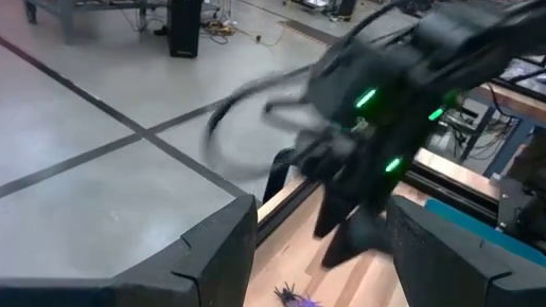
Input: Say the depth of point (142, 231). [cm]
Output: about 154.8 cm
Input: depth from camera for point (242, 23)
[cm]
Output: about 459.3 cm
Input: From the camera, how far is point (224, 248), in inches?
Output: about 2.8 in
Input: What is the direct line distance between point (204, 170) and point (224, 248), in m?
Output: about 1.948 m
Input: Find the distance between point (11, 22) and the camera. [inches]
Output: about 125.3 in
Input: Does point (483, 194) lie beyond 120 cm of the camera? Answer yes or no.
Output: no
